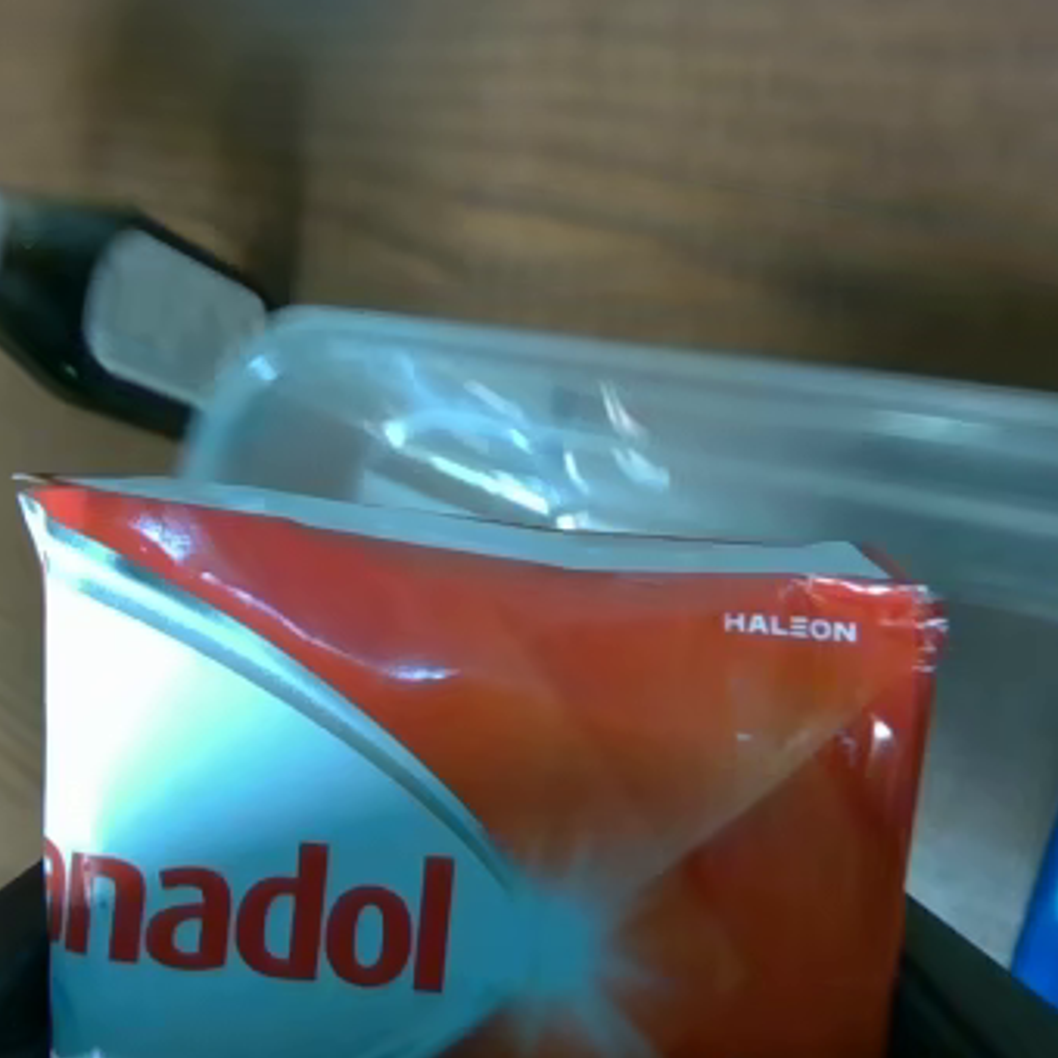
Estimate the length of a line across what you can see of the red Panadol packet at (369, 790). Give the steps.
Physical size ≈ 5.9 cm
Edges: (48, 790), (913, 790)
Apparent size = 913 - 48 = 865 px
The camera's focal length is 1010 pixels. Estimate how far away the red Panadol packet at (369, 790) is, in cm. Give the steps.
Distance = focal length · physical size / apparent size = 1010 · 5.9 / 865 = 6.9 cm
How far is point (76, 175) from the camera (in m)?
0.379
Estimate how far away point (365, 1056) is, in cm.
6.8
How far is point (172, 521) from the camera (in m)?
0.069
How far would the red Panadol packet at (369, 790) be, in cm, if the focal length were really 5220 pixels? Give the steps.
Distance = focal length · physical size / apparent size = 5220 · 5.9 / 865 = 35.6 cm
